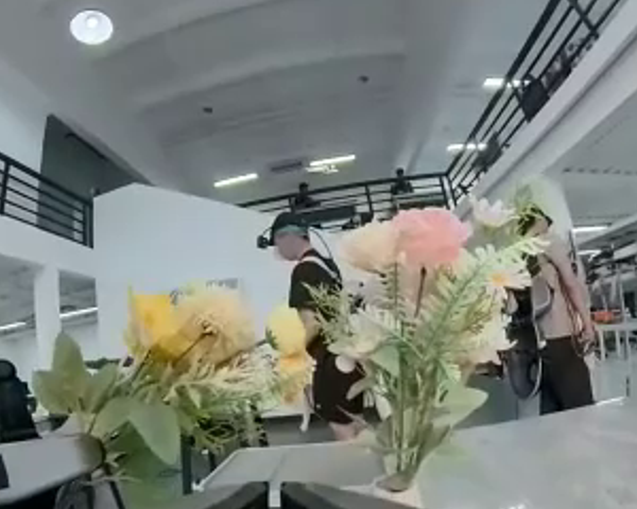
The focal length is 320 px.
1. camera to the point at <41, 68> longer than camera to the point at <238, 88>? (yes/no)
No
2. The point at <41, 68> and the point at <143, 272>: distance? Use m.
3.57 m
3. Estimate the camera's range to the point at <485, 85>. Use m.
5.91 m
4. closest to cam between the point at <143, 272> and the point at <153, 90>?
The point at <143, 272>
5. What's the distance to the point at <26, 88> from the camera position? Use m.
3.48 m
